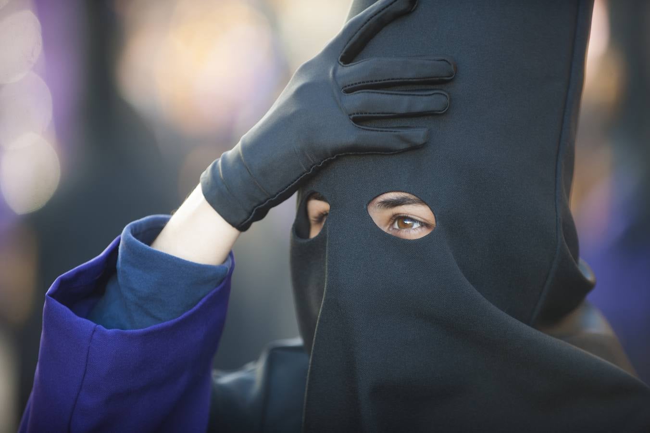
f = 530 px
How far does the camera sit from the blue fabric sleeve seen at (125, 357)? In inches, please.
Answer: From the look of it, the blue fabric sleeve seen at (125, 357) is 14.2 inches from the camera.
what is distance of the glove finger seen at (393, 73) to the camera
In inches, please.
Answer: The z-distance from the camera to the glove finger seen at (393, 73) is 14.4 inches.
Measured side to side, is the blue fabric sleeve seen at (125, 357) larger than 3 inches?
Answer: yes
How long is the glove finger seen at (393, 73) from one end to the other? In inches, please.
Answer: At full length, the glove finger seen at (393, 73) measures close to 3.2 inches.
Width of the glove finger seen at (393, 73) greater than 2 inches?
Answer: no
